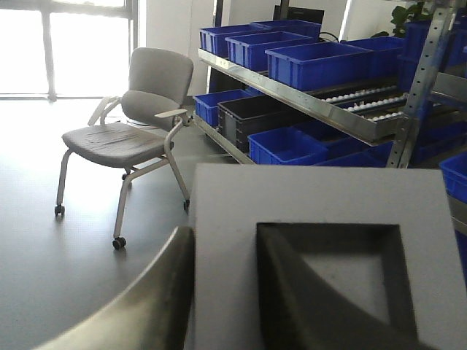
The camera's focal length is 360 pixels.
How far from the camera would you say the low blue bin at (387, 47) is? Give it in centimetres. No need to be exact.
about 211 cm
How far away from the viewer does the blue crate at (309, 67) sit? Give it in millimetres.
about 1755 mm
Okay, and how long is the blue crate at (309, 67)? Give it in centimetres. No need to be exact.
about 53 cm
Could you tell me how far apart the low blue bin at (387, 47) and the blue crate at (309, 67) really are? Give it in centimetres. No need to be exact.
about 68 cm
